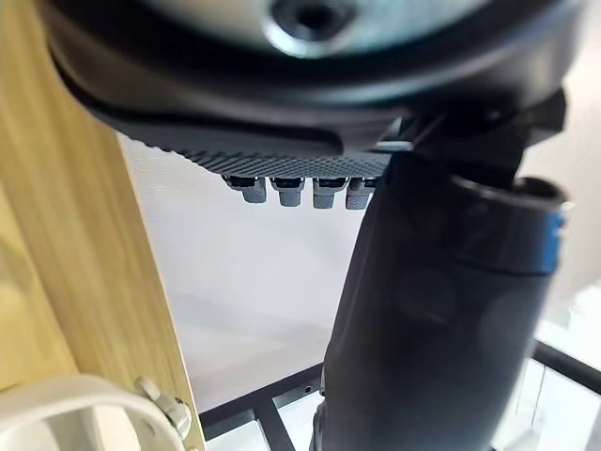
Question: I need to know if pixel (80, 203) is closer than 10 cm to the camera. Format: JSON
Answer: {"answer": false}

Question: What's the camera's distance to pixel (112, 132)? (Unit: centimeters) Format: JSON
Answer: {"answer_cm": 12.7}

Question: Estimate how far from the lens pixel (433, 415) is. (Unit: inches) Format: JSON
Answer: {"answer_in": 2.4}

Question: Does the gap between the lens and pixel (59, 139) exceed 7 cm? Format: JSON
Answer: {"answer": true}

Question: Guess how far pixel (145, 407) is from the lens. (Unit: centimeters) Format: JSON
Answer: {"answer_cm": 12.9}

